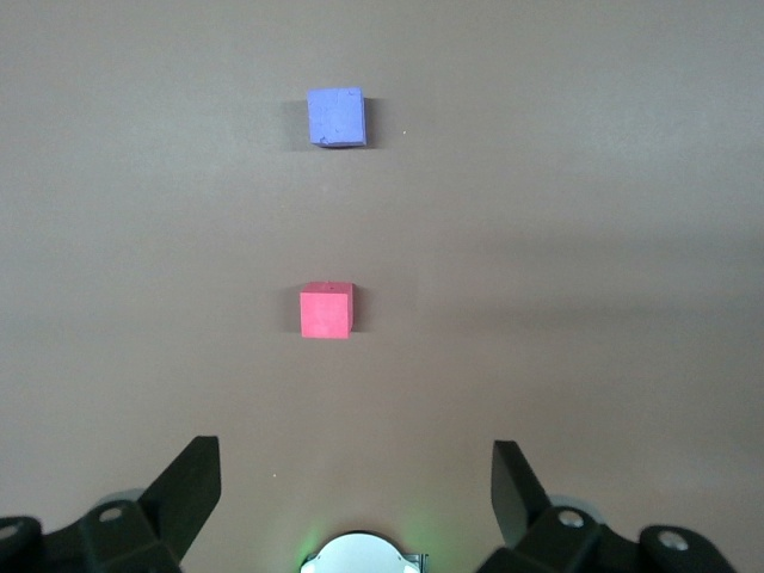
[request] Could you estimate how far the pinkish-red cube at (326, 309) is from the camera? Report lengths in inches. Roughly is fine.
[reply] The depth is 23 inches.
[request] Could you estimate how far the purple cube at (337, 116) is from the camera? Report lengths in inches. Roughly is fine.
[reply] The depth is 21 inches.
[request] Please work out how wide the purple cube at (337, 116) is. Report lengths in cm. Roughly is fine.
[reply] About 6 centimeters across.
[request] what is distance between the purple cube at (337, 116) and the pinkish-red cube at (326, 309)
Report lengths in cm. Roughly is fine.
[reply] About 23 centimeters apart.
